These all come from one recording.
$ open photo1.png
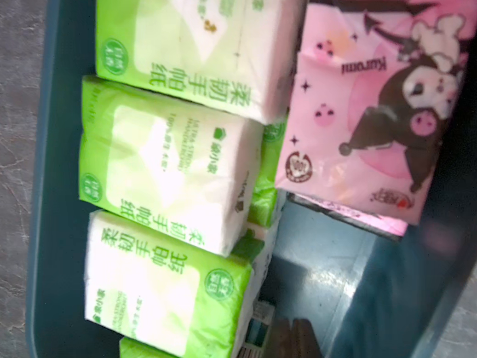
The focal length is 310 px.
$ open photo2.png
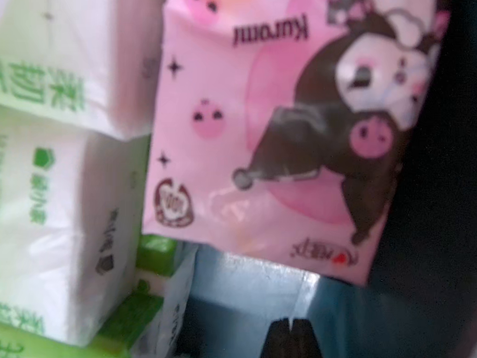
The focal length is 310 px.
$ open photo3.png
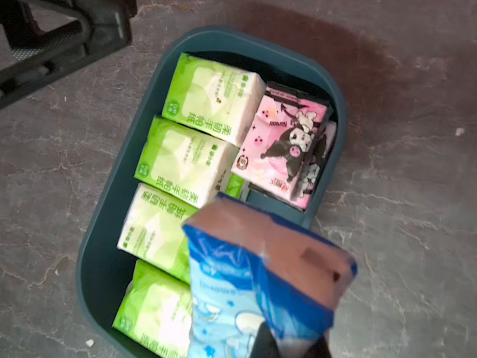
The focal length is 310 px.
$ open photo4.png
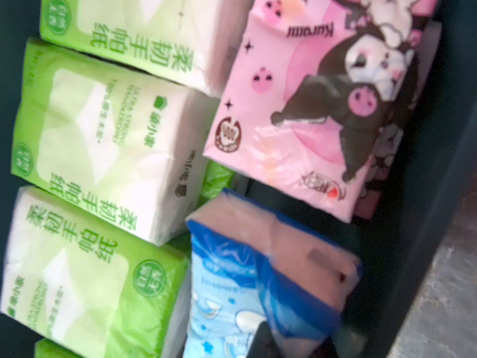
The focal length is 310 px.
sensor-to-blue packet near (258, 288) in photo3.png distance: 0.084 meters
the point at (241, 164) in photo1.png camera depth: 0.118 meters
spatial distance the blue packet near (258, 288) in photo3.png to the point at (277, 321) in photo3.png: 0.009 meters
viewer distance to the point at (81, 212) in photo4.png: 0.128 meters
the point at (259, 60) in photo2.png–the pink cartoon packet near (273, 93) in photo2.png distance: 0.006 meters
